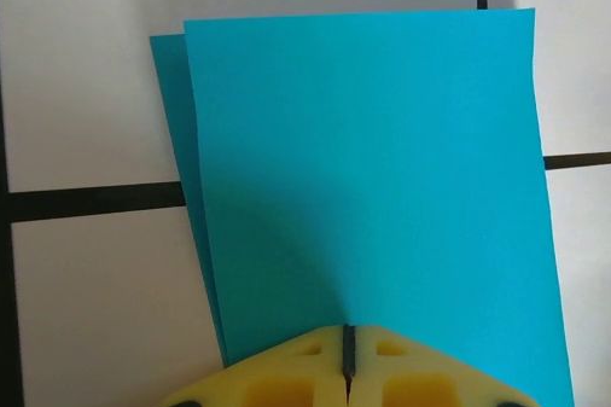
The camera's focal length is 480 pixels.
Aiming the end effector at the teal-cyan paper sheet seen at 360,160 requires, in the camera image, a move up.
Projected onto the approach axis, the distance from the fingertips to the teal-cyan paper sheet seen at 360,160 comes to 8 mm.
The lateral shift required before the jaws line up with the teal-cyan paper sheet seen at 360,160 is 2 mm right.
